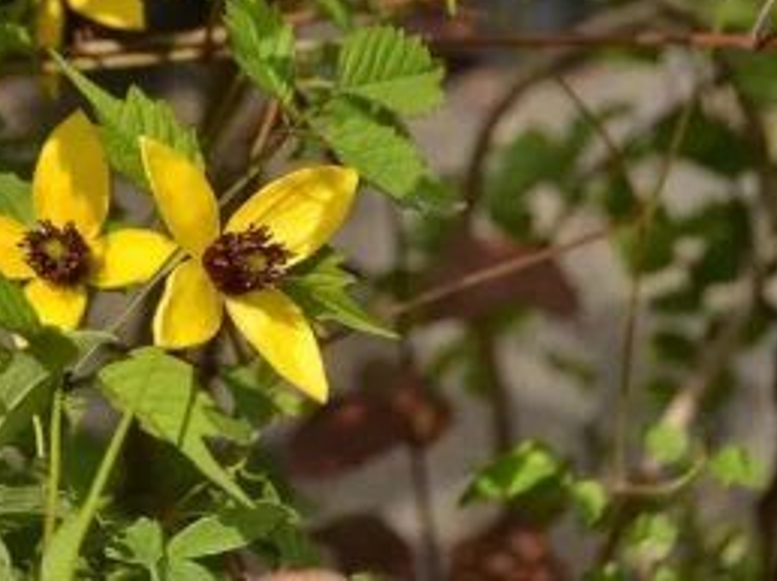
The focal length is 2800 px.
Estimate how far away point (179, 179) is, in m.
0.566
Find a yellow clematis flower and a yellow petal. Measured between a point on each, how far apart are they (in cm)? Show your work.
Yellow clematis flower: pixel (245, 260), depth ~ 57.7 cm
Yellow petal: pixel (73, 179), depth ~ 60.7 cm
Gap across the image ~ 4.0 cm
Depth gap = 60.7 - 57.7 = 3.0 cm
Distance = sqrt(gap across the image**2 + depth gap**2) = sqrt(4.0**2 + 3.0**2) = 5.0 cm
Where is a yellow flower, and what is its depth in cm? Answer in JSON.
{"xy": [55, 233], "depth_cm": 60.0}
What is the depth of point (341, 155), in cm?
59.0
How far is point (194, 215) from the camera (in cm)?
57.2
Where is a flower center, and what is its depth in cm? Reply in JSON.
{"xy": [245, 260], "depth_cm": 57.7}
